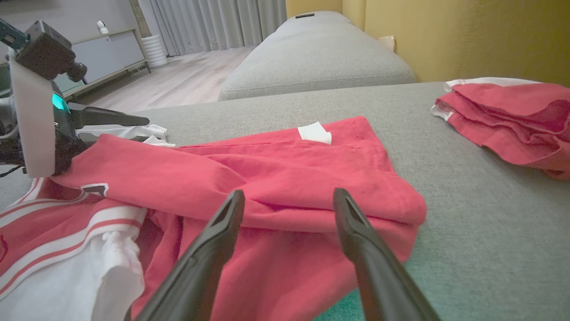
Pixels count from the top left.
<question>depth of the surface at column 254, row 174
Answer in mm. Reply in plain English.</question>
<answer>The z-distance from the camera to the surface at column 254, row 174 is 152 mm.</answer>
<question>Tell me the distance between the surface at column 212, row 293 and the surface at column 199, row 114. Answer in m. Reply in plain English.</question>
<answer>Straight-line distance, the surface at column 212, row 293 to the surface at column 199, row 114: 0.325 m.</answer>
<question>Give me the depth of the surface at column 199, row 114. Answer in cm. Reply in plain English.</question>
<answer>The camera is separated from the surface at column 199, row 114 by 34.4 cm.</answer>
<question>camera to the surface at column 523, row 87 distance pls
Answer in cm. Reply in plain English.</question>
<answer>From the viewpoint of this photo, the surface at column 523, row 87 is 21.0 cm away.</answer>
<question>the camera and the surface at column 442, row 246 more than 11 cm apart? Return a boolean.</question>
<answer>true</answer>
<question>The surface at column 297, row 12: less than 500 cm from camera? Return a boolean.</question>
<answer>true</answer>
